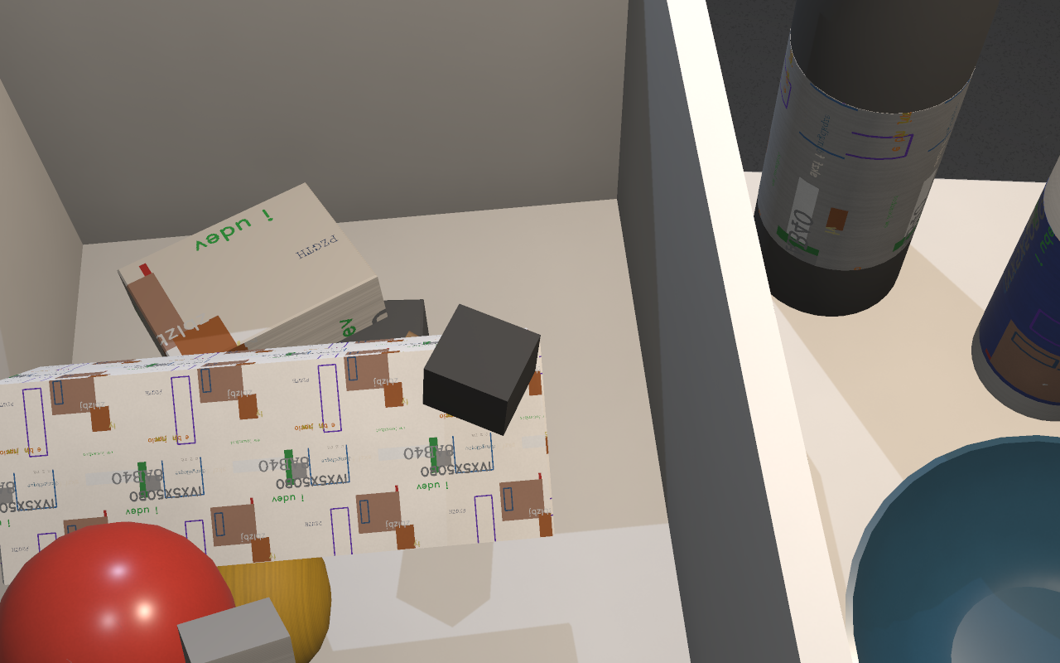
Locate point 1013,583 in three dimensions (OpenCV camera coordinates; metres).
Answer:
(0.209, 0.109, 0.602)

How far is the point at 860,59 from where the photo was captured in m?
0.533

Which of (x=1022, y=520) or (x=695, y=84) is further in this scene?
(x=1022, y=520)

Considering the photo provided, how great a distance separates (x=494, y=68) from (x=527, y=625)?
246mm

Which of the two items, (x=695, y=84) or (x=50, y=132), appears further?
(x=50, y=132)

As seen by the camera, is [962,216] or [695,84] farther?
[962,216]

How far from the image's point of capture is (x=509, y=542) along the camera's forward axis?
61.7 centimetres

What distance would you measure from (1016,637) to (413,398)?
11.26 inches

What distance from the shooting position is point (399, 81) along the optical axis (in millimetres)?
627

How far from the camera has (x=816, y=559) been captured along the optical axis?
1.244ft

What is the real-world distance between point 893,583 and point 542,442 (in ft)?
0.610

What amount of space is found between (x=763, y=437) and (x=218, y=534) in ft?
0.667

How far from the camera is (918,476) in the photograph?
1.912 ft

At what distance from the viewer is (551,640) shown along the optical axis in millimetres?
593

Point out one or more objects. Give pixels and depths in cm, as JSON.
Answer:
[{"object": "box", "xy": [257, 283], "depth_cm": 59.9}]

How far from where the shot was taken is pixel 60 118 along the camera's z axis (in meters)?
0.627

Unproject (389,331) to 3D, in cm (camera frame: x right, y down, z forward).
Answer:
(-6.2, 0.0, 61.8)

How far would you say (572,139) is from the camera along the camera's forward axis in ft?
2.208
